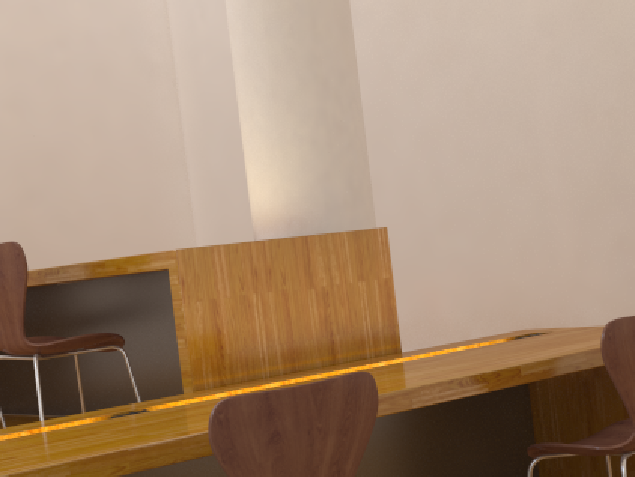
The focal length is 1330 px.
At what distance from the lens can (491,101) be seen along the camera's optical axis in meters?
6.04

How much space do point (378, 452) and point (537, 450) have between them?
2.21 ft

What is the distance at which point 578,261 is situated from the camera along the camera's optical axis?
5726 mm

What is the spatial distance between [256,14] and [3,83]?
317 cm

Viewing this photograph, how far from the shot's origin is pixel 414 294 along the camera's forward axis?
6.54m

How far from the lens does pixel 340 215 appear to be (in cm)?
447

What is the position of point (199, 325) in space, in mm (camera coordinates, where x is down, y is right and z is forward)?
(234, -315, 3562)

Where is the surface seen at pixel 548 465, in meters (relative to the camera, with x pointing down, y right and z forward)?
(0.73, 0.74, 4.23)

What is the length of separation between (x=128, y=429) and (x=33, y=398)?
124 inches

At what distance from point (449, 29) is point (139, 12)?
236 cm

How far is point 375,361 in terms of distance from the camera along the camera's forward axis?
3.76 meters

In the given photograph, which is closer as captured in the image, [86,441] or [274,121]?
[86,441]

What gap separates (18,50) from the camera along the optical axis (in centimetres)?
735

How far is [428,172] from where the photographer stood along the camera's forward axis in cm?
640

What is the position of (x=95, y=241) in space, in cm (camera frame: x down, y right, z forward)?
(2, -125, 754)

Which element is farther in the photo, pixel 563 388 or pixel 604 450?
pixel 563 388

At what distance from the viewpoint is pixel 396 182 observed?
21.6 ft

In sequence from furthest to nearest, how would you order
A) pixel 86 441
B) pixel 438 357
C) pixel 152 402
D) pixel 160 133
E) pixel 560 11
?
pixel 160 133 > pixel 560 11 > pixel 438 357 > pixel 152 402 > pixel 86 441

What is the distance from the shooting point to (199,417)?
2.88 m

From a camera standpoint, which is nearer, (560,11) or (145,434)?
(145,434)

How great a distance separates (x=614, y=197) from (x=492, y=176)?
2.27 ft

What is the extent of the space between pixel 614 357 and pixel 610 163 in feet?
8.62

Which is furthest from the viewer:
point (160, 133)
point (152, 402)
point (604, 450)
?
point (160, 133)
